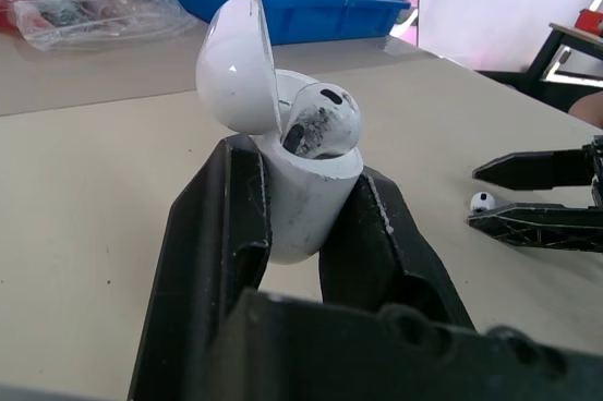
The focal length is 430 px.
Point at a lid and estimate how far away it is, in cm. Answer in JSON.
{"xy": [232, 60], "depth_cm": 6.5}
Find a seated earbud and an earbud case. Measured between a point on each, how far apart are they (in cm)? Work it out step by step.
Seated earbud: pixel (325, 118), depth ~ 7.5 cm
Earbud case: pixel (288, 163), depth ~ 7.1 cm
Difference in the image plane ~ 1.0 cm
Depth difference = 7.5 - 7.1 = 0.4 cm
Total distance = sqrt(difference in the image plane**2 + depth difference**2) = sqrt(1.0**2 + 0.4**2) = 1.1 cm
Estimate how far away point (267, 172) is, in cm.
7.4
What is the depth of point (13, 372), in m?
0.139
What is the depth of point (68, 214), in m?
0.202
